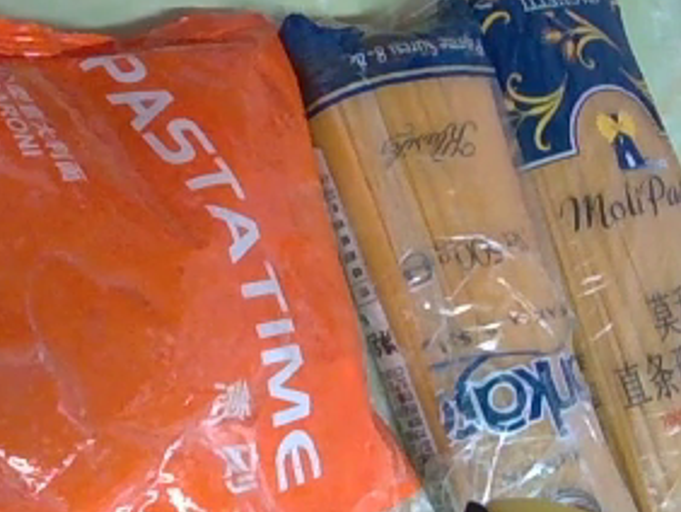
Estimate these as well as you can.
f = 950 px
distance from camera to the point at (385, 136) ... 29.9 cm
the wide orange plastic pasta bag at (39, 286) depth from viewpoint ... 18.4 cm
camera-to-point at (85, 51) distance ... 25.6 cm
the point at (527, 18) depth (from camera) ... 34.2 cm
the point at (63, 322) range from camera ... 18.5 cm
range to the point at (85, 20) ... 28.9 cm
